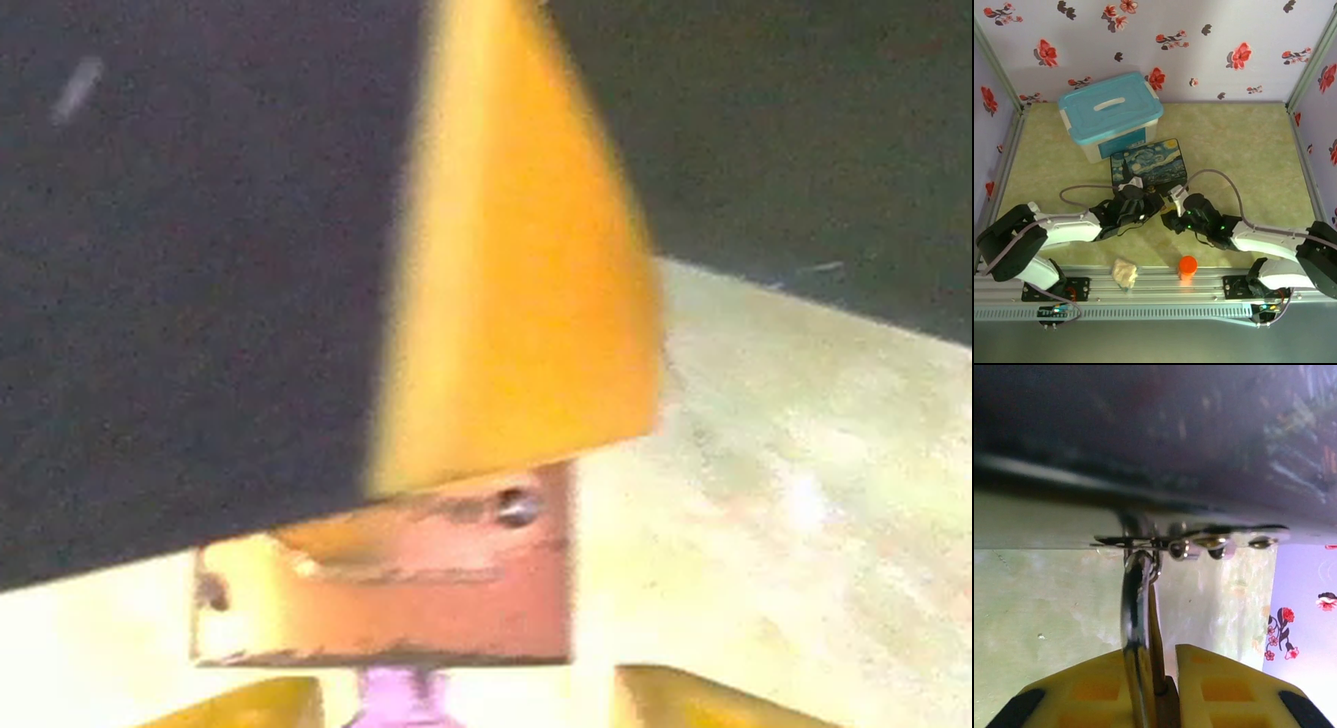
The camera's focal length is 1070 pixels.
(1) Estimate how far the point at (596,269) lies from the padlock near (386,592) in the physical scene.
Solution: Approx. 1.1 inches.
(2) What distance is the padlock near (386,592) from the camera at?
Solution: Approx. 3.2 inches.
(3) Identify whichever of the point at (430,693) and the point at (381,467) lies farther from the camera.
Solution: The point at (430,693).
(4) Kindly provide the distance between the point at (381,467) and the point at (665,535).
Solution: Approx. 4.9 inches.
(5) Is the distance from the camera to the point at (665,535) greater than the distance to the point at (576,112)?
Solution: Yes.
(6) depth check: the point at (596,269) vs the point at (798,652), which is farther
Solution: The point at (798,652).
